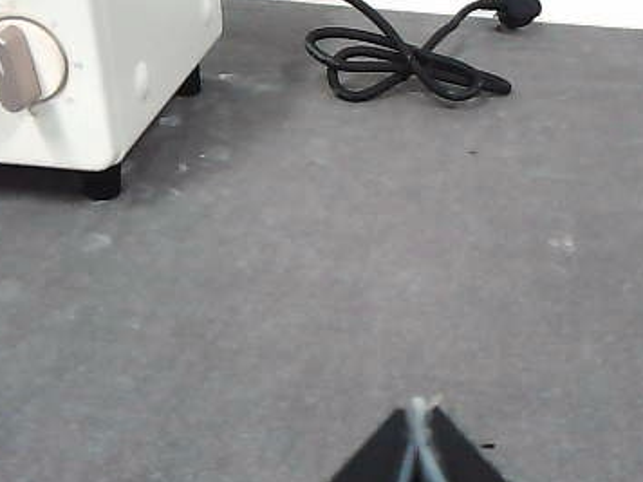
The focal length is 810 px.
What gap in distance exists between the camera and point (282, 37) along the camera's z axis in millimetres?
661

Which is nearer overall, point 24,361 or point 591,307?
point 24,361

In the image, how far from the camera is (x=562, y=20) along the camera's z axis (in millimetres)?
721

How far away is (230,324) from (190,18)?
8.92 inches

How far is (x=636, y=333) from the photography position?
34.2 cm

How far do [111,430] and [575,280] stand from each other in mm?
215

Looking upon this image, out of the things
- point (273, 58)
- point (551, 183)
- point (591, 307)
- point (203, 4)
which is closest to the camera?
point (591, 307)

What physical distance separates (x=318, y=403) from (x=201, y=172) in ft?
0.64

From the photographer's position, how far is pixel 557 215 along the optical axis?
0.43 m

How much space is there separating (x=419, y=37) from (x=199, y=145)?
0.863 ft

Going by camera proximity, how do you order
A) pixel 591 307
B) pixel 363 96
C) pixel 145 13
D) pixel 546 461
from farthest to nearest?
pixel 363 96 > pixel 145 13 > pixel 591 307 > pixel 546 461

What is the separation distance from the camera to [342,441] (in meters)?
0.29

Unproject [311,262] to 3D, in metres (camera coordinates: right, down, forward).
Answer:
(-0.005, 0.010, 0.387)

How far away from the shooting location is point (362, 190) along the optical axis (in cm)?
44.9

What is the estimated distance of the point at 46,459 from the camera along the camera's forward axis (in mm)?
283

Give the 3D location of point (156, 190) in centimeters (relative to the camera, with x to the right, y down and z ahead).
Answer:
(-8.6, -2.6, 44.2)

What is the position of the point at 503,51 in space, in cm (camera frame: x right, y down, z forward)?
(14.7, -15.4, 65.3)

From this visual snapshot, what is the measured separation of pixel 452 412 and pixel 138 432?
0.11 metres

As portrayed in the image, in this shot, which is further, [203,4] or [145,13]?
[203,4]

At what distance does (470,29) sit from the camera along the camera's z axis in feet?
2.30

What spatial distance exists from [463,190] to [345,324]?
14.1 cm

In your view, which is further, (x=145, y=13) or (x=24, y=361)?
(x=145, y=13)

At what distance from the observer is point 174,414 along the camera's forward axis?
301mm
